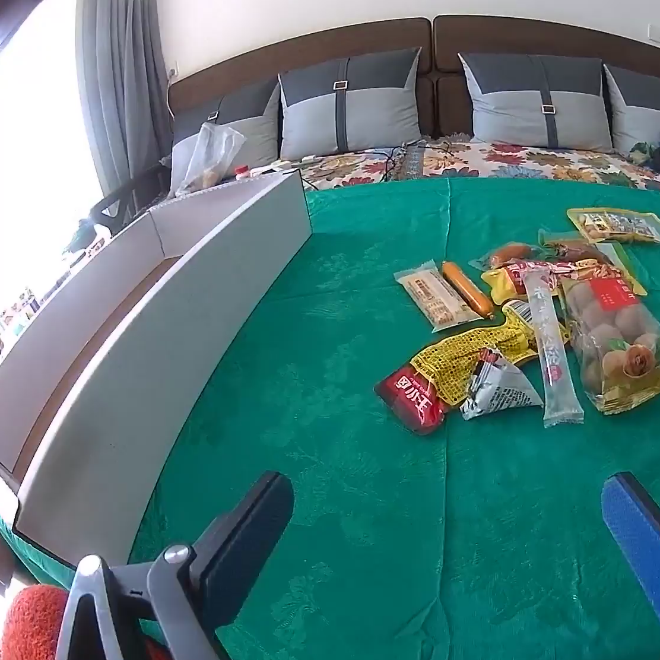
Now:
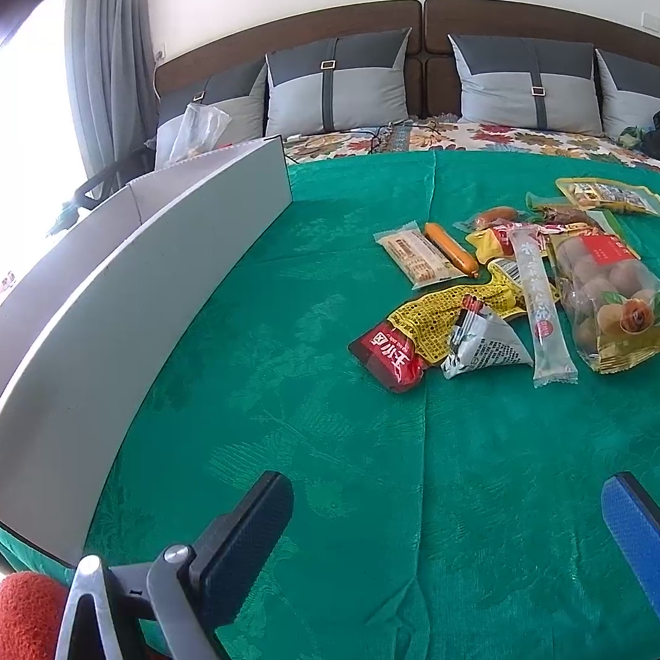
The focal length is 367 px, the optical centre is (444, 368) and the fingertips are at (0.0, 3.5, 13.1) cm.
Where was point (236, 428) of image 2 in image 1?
[272, 464]
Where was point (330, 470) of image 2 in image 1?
[361, 503]
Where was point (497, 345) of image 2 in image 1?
[511, 392]
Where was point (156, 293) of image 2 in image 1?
[188, 333]
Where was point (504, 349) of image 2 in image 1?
[517, 394]
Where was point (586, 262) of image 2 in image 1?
[593, 307]
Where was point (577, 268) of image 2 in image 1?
[584, 314]
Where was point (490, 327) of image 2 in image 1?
[504, 376]
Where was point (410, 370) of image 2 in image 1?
[432, 412]
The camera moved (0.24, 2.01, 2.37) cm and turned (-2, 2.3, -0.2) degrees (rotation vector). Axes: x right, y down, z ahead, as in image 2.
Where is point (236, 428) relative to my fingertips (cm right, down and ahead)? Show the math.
In image 1: (272, 464)
Lens distortion: too large to triangulate
Estimated depth: about 20.1 cm
Right of the camera: about -13.1 cm
Down from the camera: about 3.8 cm
Offset = (right, down, depth) - fingertips = (-13.1, 3.8, 20.1) - (0.0, 3.5, 13.1) = (-13.1, 0.3, 7.0) cm
Would the fingertips close on that exact spot? no
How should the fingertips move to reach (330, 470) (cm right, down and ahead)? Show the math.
In image 1: (361, 503)
Lens distortion: too large to triangulate
Estimated depth: about 18.5 cm
Right of the camera: about -6.2 cm
Down from the camera: about 5.5 cm
Offset = (right, down, depth) - fingertips = (-6.2, 5.5, 18.5) - (0.0, 3.5, 13.1) = (-6.2, 2.0, 5.4) cm
Would the fingertips close on that exact spot? no
